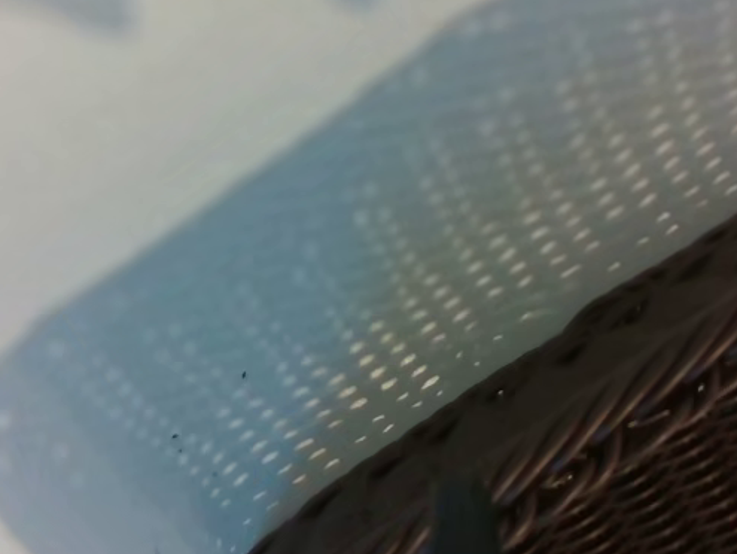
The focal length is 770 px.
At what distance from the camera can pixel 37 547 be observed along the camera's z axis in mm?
210

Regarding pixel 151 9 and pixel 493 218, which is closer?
pixel 151 9

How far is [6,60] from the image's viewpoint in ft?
0.587

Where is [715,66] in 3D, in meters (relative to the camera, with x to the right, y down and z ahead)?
(0.096, -0.058, 0.215)

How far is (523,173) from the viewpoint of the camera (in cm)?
21.2

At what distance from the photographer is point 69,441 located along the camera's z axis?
0.204m

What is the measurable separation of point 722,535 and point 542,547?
0.190 ft

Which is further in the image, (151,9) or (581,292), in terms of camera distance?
(581,292)

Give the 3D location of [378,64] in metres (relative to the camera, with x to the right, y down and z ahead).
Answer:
(0.003, -0.054, 0.197)

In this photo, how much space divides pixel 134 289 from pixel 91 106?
0.153 ft

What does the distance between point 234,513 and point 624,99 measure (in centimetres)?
15.9

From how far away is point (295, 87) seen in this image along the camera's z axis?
0.194 metres

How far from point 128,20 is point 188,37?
14 millimetres

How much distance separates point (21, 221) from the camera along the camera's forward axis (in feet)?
0.618

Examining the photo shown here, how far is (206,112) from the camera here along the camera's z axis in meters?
0.191

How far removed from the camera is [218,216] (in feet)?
0.650

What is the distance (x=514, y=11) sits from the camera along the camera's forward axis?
7.89 inches

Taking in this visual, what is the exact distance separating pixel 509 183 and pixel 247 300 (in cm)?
7.8

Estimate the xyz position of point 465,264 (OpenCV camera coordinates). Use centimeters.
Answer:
(2.7, -0.4, 21.5)

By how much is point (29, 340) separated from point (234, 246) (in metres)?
0.057
